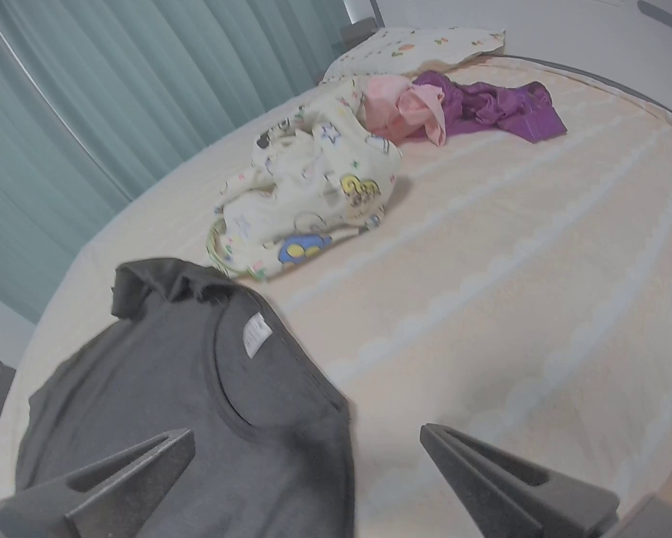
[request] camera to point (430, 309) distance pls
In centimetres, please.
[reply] 16.3 cm
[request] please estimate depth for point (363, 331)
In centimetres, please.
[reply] 16.7 cm
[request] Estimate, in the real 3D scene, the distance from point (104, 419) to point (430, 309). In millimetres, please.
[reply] 339 mm
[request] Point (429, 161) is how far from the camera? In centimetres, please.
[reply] 29.3 cm
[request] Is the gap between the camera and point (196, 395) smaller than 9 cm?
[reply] no
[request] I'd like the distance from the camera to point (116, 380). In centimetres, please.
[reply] 19.9 cm
